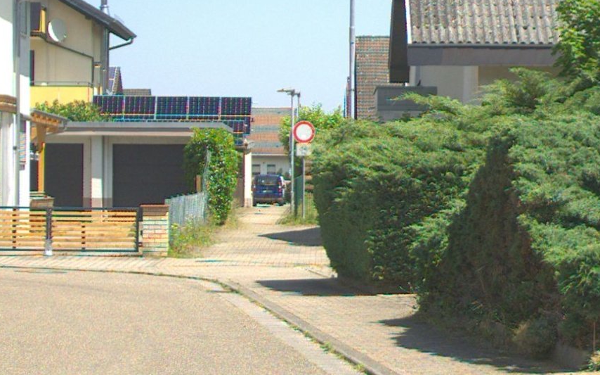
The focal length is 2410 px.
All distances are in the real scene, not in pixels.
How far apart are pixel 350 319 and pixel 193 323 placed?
6.31 feet

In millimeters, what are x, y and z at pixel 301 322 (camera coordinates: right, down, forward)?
(18, 1397, 25033)

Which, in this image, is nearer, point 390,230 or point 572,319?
point 572,319

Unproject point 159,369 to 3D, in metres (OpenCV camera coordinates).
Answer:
(-1.10, 1.40, 18.79)

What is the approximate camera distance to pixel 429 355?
20.5 meters

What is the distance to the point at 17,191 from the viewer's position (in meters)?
50.5

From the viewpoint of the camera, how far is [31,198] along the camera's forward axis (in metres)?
50.7

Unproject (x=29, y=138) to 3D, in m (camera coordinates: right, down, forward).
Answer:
(-5.65, -1.01, 50.43)

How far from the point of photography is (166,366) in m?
18.9

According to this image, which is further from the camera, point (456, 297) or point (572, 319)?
point (456, 297)

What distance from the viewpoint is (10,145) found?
50.9m

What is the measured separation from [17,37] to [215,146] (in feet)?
36.4

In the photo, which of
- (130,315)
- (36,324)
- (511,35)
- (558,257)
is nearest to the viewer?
(558,257)

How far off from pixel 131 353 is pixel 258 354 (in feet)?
3.50

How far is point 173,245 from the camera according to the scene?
42.3m

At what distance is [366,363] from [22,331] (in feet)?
13.4

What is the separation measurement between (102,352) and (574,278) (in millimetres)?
4100

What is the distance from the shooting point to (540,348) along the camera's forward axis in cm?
1952

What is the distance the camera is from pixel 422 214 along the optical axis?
29.2m

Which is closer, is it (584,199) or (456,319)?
(584,199)

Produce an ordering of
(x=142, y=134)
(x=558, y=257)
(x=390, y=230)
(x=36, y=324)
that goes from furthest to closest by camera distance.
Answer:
(x=142, y=134) > (x=390, y=230) > (x=36, y=324) > (x=558, y=257)

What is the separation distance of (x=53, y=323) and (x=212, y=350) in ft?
11.5

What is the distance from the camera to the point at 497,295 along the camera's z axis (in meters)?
22.5
